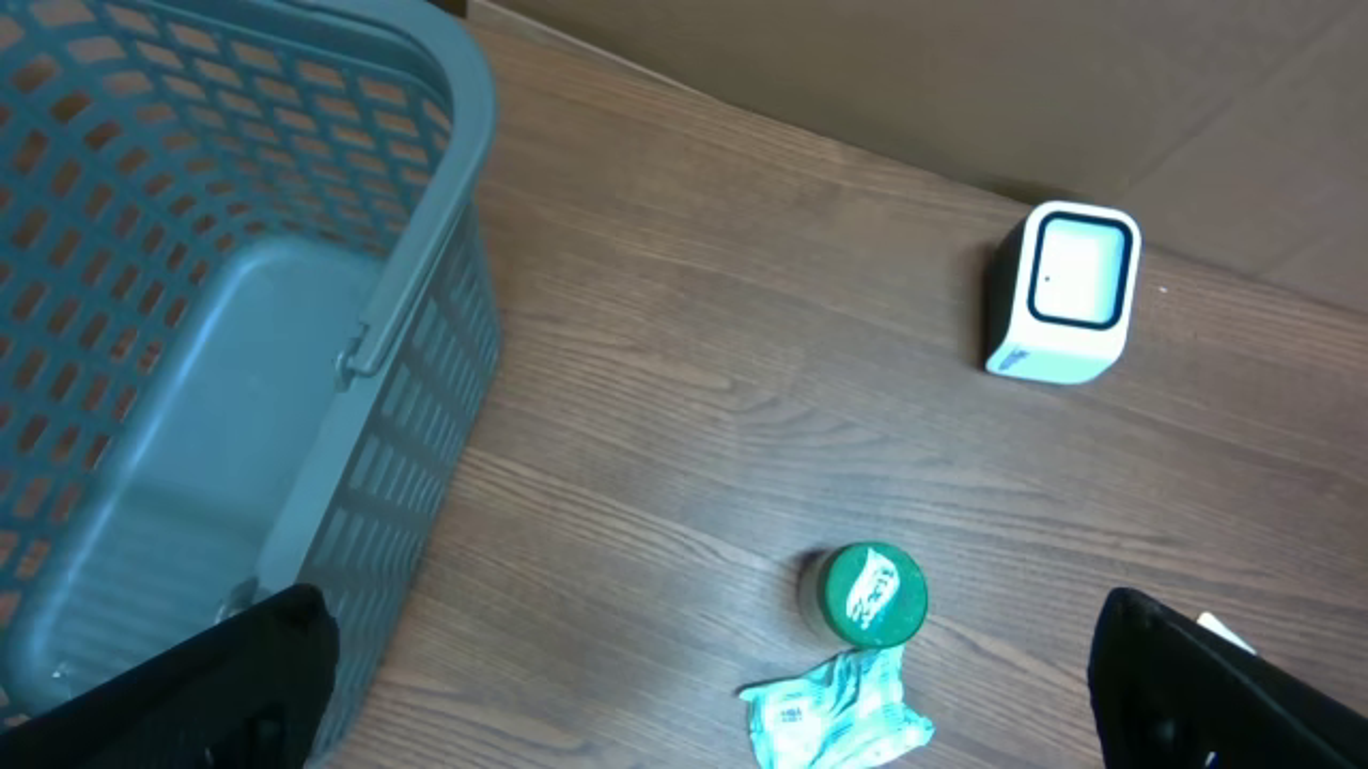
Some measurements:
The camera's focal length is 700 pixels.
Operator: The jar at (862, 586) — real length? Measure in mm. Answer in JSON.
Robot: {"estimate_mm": 89}
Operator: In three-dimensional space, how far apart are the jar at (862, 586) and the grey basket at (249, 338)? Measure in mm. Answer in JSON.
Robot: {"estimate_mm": 486}
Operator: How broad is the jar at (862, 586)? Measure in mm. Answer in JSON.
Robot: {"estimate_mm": 63}
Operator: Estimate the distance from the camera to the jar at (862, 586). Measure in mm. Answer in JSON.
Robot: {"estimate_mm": 435}
